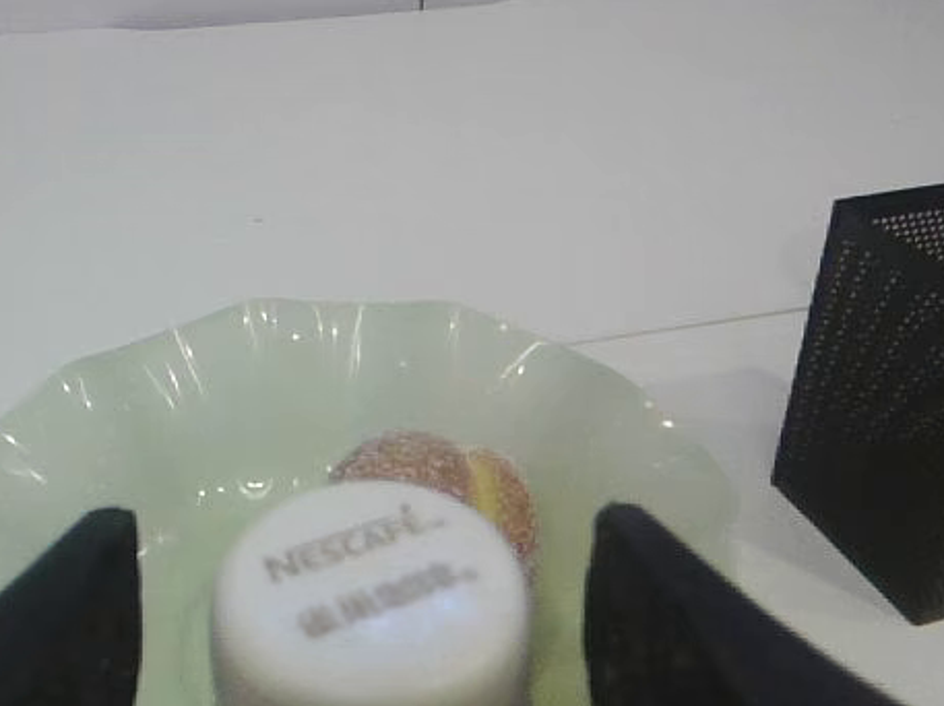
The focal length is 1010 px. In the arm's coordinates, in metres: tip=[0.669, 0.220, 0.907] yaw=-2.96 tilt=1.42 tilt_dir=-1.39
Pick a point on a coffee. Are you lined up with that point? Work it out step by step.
Coffee: at (370, 657)
Spot straight below the gripper: (366, 578)
Offset right in the picture ≈ -0.001 m
Offset up in the picture ≈ -0.025 m
Picture right, in the arm's axes = (cos(yaw), sin(yaw)) = (cos(-2.96), sin(-2.96)) = (-0.984, -0.181)
Picture up, in the arm's axes = (-sin(yaw), cos(yaw)) = (0.181, -0.984)
Move = offset right × picture right + offset up × picture up = -0.001 × (-0.984, -0.181) + (-0.025) × (0.181, -0.984) = (-0.004, 0.025) m
Target = tip + move = (0.669, 0.220) + (-0.004, 0.025) = (0.665, 0.245) m
Length of the move = √((-0.004)² + 0.025²) = 0.025 m
Lined up (within 0.02 m)? 0.025 ≥ 0.02, so no
